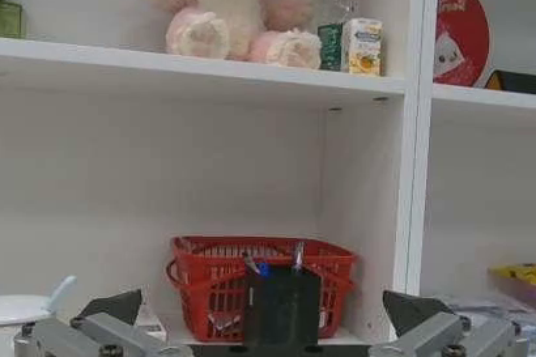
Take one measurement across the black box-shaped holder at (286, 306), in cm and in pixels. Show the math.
Real size ≈ 8.4 cm
Opposite edges: (246, 306), (319, 306)
Size in pixels = 319 - 246 = 73 px
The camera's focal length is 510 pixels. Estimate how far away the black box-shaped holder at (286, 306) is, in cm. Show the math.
Depth = focal length · real size / size in pixels = 510 · 8.4 / 73 = 58.7 cm
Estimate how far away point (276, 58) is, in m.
0.63
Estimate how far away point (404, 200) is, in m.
0.63
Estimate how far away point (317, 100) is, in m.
0.71
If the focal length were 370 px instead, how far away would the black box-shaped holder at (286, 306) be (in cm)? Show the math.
Depth = focal length · real size / size in pixels = 370 · 8.4 / 73 = 42.6 cm
